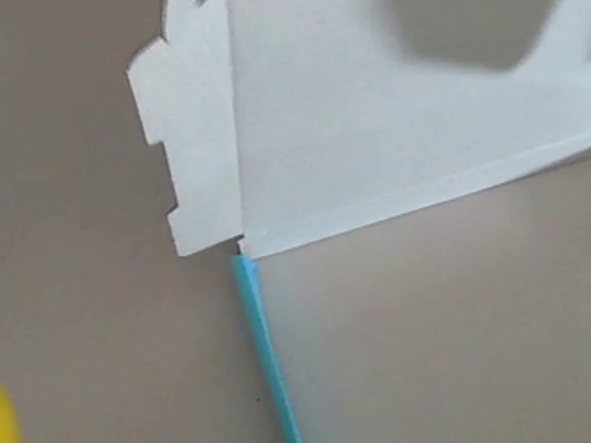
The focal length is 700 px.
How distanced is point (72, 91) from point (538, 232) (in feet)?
0.683

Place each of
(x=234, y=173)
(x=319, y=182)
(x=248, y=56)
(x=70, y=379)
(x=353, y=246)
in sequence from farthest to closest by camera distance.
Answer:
(x=353, y=246)
(x=70, y=379)
(x=319, y=182)
(x=234, y=173)
(x=248, y=56)

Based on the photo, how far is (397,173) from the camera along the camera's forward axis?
25.9 cm

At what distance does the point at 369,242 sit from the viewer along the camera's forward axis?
0.964 feet

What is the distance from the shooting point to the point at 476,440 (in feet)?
0.925

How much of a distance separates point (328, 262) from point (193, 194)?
9.1 centimetres

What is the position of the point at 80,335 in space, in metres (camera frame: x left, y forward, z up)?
(0.080, 0.275, -0.042)

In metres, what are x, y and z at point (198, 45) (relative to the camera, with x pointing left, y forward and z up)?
(0.022, 0.158, 0.040)

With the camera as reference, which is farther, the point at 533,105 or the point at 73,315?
the point at 73,315

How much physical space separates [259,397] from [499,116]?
0.139m

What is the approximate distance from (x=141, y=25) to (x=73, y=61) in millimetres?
32

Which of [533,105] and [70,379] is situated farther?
[70,379]

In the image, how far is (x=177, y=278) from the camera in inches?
11.13

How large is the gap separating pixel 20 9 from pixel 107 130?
6.6cm

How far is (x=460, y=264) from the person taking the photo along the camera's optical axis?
0.296m

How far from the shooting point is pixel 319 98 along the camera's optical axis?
0.197m

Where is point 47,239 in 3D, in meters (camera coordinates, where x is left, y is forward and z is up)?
(0.096, 0.281, -0.006)

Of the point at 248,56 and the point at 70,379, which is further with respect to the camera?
the point at 70,379

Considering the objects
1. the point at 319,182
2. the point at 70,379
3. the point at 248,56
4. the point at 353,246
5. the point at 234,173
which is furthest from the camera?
the point at 353,246

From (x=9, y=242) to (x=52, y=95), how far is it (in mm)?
62

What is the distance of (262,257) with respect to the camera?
11.32 inches

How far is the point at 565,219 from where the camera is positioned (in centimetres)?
30.6

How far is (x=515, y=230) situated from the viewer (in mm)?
302
